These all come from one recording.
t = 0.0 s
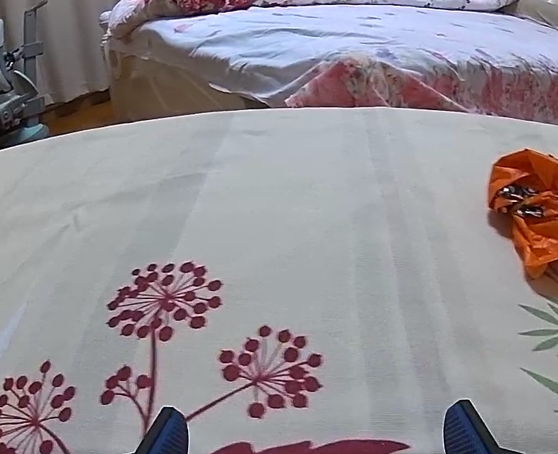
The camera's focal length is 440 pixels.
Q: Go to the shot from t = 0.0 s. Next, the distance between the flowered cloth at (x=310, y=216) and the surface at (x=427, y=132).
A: About 0.165 m.
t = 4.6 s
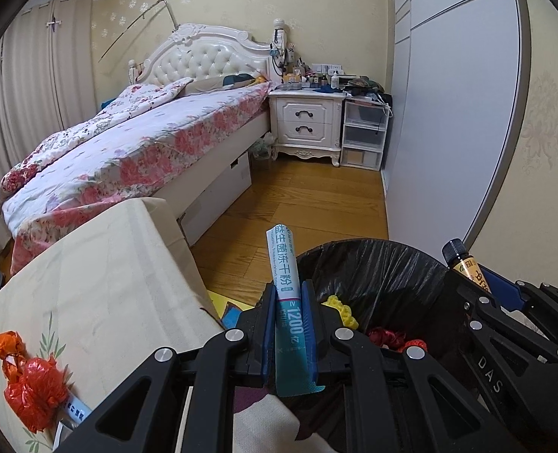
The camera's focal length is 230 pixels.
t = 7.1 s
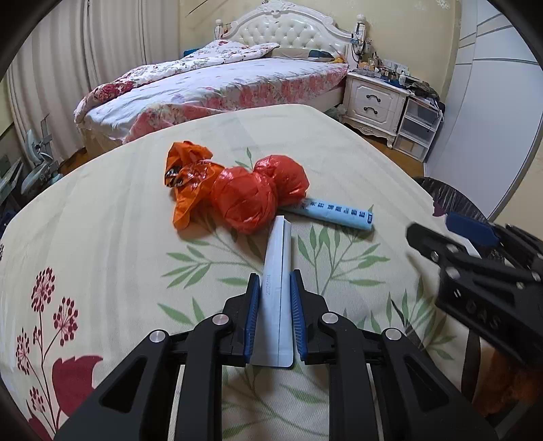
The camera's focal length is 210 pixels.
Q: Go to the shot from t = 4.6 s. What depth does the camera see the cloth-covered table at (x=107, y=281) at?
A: About 0.179 m.
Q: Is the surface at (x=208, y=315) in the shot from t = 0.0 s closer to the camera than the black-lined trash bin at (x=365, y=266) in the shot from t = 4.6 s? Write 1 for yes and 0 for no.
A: 1
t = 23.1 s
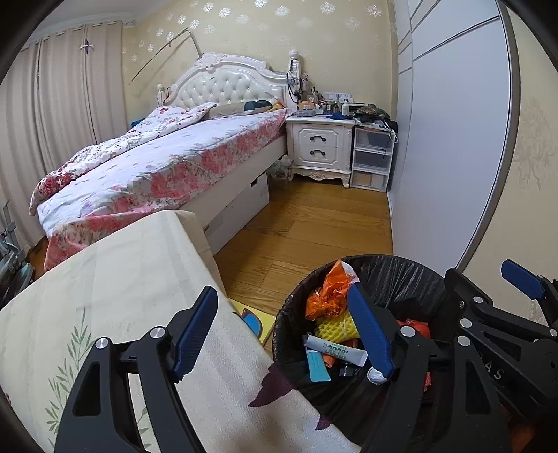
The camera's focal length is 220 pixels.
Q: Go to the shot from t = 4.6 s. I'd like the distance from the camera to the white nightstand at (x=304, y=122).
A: About 1.555 m.
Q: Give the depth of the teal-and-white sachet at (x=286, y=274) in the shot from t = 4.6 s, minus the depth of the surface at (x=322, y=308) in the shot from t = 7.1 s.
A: 0.037 m.
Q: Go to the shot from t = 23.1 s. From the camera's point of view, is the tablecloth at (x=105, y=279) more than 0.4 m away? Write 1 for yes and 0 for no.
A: 0
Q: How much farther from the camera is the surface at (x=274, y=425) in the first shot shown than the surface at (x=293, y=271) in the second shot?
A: 0.020 m.
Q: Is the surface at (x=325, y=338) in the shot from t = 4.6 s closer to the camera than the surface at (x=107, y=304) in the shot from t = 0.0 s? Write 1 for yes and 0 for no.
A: 1
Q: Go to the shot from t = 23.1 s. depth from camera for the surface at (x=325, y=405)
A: About 0.170 m.
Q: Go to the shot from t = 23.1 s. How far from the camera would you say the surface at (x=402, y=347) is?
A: About 0.065 m.
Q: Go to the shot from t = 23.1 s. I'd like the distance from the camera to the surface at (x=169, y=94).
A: About 2.040 m.
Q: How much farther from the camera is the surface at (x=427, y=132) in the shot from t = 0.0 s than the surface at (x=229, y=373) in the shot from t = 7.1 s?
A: 0.258 m.
